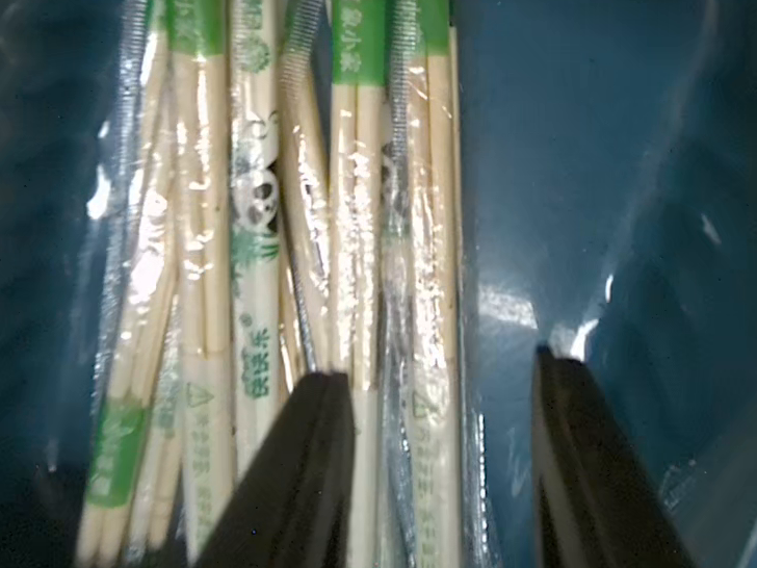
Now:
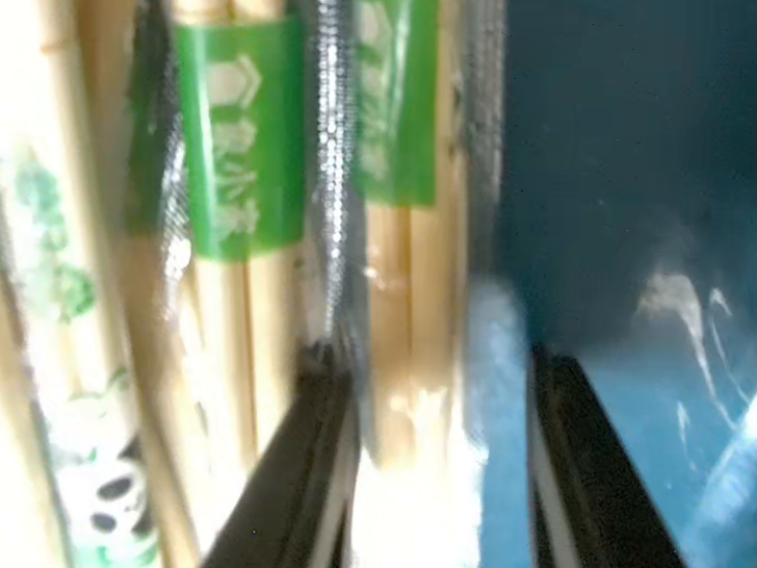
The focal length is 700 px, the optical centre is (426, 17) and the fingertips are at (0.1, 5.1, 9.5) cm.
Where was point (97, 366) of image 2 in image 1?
[264, 104]
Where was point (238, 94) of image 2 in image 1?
out of view
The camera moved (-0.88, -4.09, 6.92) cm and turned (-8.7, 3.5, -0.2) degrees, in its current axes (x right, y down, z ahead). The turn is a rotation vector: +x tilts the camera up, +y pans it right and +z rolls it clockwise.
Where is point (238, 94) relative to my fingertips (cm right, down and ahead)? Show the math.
In image 1: out of view, so can't triangulate
Estimated depth ≈ 8.4 cm
Right of the camera = (x - centre x) × depth / focal length = (238 - 426) × 8.4 / 700 = -2.3 cm
Down from the camera = (y - centre y) × depth / focal length = (94 - 17) × 8.4 / 700 = 0.9 cm
Offset = (right, down, depth) - fingertips = (-2.3, 0.9, 8.4) - (0.1, 5.1, 9.5) = (-2.4, -4.2, -1.1) cm
Would closing now pinch that exact spot? no
